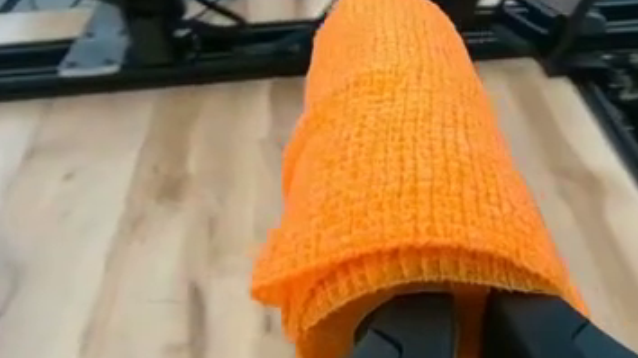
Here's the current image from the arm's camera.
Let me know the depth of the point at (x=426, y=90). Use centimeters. 12.1 cm
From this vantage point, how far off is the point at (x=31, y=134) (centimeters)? 52.2 cm
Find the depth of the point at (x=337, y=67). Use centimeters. 14.0 cm
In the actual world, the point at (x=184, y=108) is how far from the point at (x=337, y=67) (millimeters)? 410 mm
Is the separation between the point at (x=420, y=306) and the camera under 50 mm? no
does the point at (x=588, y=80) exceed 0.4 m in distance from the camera yes
